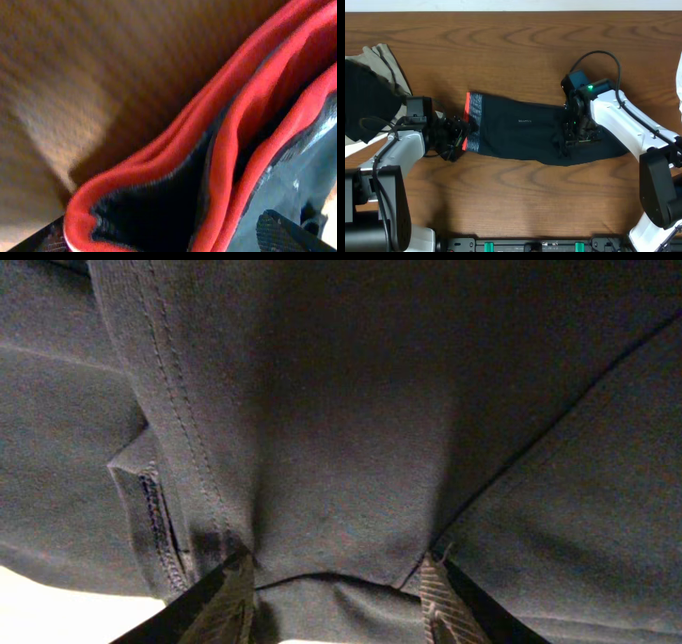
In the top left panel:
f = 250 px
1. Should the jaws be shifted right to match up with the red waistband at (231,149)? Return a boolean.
true
